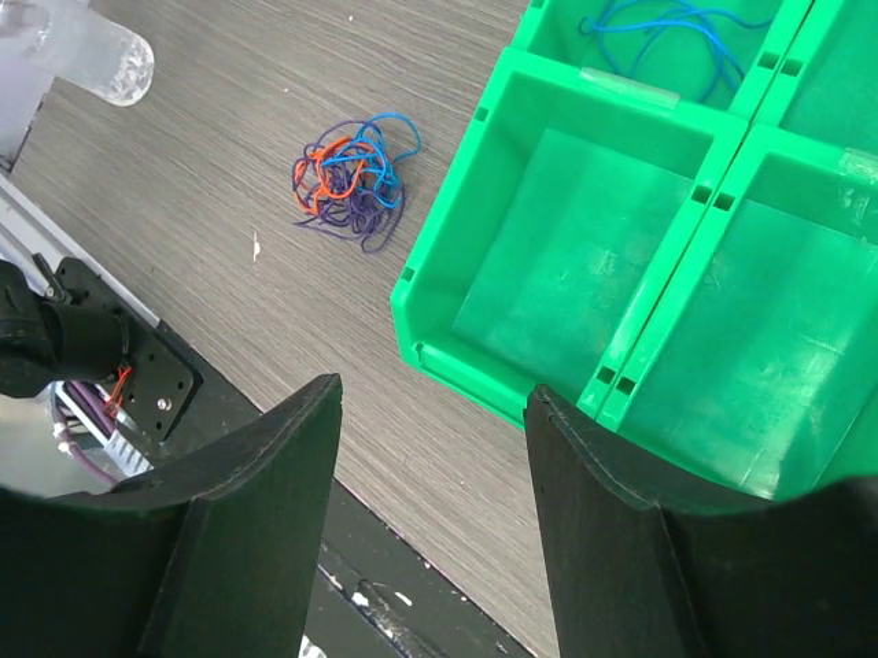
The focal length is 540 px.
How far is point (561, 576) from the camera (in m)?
0.10
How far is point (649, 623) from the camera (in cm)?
6.8
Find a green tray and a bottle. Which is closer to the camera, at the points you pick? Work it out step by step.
Green tray: pixel (583, 177), depth ≈ 32.6 cm
Bottle: pixel (59, 34), depth ≈ 40.6 cm
Depths: 32.6 < 40.6
Closer to the camera: green tray
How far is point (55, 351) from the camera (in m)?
0.39
